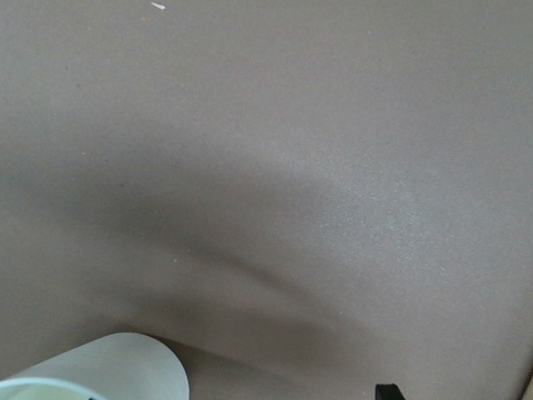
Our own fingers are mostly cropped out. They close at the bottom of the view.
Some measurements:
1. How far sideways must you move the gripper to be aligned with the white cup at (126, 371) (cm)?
left 4.1
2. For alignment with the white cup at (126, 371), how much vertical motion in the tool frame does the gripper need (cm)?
up 1.4
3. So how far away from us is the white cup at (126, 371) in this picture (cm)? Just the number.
14.8
